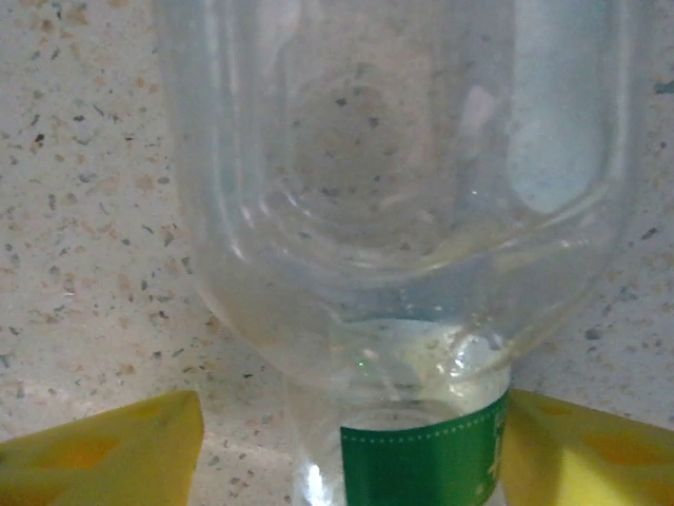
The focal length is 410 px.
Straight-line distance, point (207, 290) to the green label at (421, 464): 63 mm.
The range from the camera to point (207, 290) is 100 mm.
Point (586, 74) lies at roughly 93 mm from the camera.
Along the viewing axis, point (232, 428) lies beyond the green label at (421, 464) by 44 mm.
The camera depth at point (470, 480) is 65 mm.
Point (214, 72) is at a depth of 92 mm.
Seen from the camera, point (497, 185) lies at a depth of 97 mm.
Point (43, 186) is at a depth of 96 mm.
